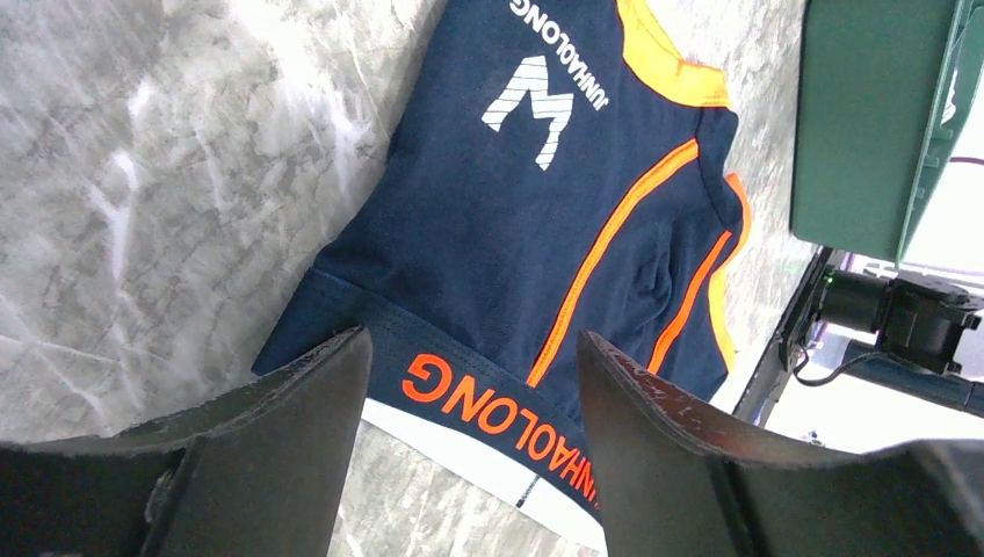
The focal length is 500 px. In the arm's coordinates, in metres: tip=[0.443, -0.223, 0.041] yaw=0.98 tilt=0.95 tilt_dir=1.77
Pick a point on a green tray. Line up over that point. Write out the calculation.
Green tray: pixel (892, 52)
Spot straight below the gripper: (428, 323)
Gap right in the image ~ 0.338 m
Gap up in the image ~ 0.116 m
Image right, in the arm's axes = (cos(yaw), sin(yaw)) = (cos(0.98), sin(0.98)) = (0.557, 0.830)
Image up, in the arm's axes = (-sin(yaw), cos(yaw)) = (-0.830, 0.557)
Move = gap right * image right + gap up * image up = 0.338 * (0.557, 0.830) + 0.116 * (-0.830, 0.557) = (0.092, 0.345) m
Goal = tip + move = (0.443, -0.223) + (0.092, 0.345) = (0.535, 0.122) m
Distance to move = sqrt(0.092**2 + 0.345**2) = 0.357 m
Lined up already (within 0.02 m)? 0.357 >= 0.02, so no
